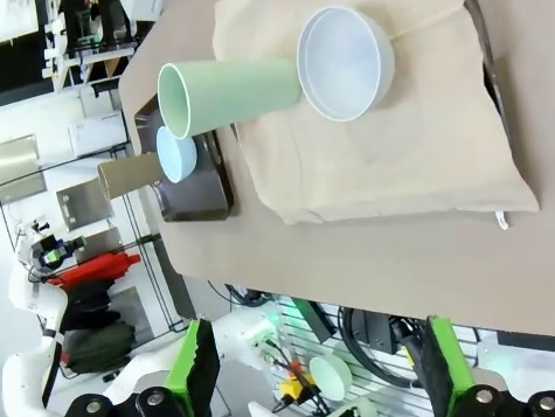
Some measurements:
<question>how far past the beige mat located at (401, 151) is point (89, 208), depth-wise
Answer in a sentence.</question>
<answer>Relative to the beige mat located at (401, 151), point (89, 208) is further back by 3916 mm.</answer>
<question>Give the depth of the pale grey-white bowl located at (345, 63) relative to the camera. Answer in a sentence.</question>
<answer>The pale grey-white bowl located at (345, 63) appears at a camera distance of 432 mm.</answer>
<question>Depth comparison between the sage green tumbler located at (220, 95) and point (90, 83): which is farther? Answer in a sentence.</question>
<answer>In this photo, of the sage green tumbler located at (220, 95) and point (90, 83), the more distant one is point (90, 83).</answer>
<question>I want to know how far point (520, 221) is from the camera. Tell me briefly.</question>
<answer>Measured from the camera, point (520, 221) is 340 mm away.</answer>
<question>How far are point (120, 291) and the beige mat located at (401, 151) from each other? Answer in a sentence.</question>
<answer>A straight line from point (120, 291) to the beige mat located at (401, 151) would be 4510 mm long.</answer>
